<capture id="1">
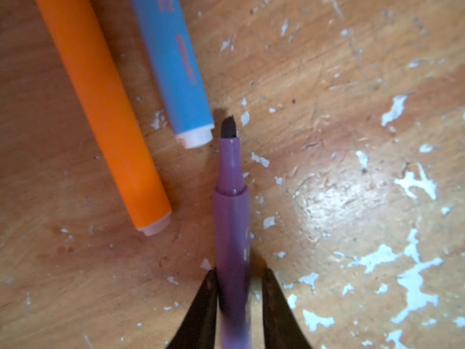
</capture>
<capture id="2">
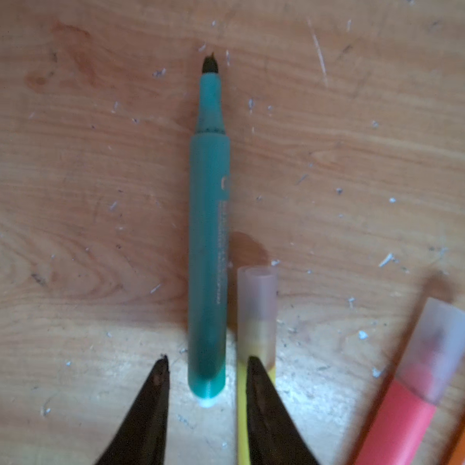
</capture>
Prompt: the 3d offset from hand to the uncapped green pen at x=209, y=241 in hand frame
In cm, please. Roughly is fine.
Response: 0 right, 4 up, 2 forward

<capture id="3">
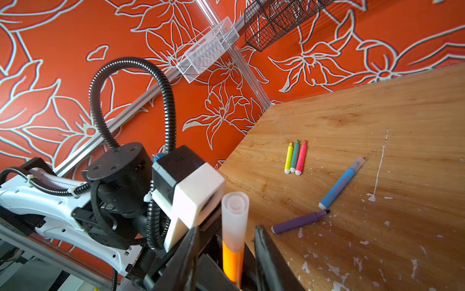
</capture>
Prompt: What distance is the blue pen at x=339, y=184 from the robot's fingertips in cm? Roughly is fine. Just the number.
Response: 33

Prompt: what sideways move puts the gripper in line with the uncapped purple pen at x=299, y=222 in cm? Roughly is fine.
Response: 15 right

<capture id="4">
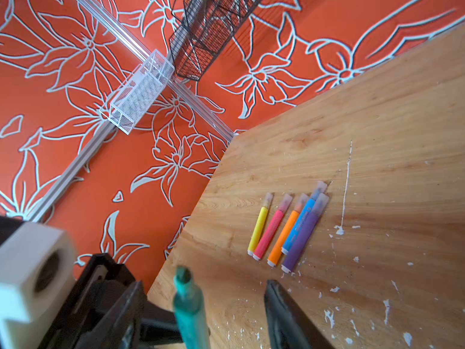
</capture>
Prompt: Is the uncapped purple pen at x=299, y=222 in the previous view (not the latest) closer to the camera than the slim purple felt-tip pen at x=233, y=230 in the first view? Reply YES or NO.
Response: NO.

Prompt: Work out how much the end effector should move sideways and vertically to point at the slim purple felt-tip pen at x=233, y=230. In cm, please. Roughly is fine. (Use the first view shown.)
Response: 0 left, 3 up

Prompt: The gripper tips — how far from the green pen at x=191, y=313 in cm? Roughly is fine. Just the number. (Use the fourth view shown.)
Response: 1

